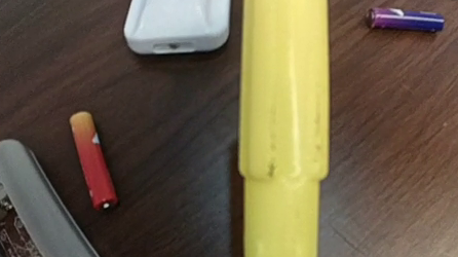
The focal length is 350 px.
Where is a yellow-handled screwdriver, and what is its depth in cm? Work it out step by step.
Location: (285, 59)
Edges: (239, 168), (326, 168)
Size in the image = 326 - 239 = 87 px
True size ≈ 1.7 cm
Distance from the camera = focal length × true size / size in the image = 350 × 1.7 / 87 = 6.8 cm
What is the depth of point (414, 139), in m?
0.147
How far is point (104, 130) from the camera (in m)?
0.140
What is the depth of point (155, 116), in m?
0.143
